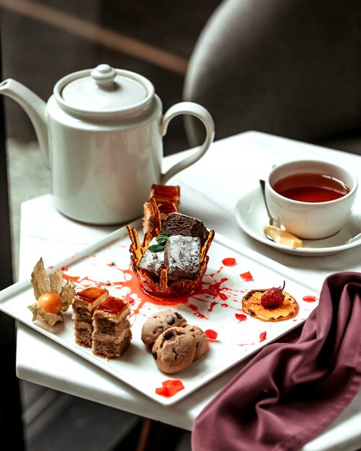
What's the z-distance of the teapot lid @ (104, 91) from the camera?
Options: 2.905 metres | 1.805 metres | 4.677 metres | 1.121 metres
1.121 metres
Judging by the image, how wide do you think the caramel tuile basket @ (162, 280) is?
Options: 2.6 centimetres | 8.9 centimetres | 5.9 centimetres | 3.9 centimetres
8.9 centimetres
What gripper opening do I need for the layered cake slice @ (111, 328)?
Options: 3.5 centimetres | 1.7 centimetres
3.5 centimetres
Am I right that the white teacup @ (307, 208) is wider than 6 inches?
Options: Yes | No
No
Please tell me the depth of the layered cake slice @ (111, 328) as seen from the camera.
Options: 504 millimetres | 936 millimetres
936 millimetres
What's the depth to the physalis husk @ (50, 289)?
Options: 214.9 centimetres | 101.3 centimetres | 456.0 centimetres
101.3 centimetres
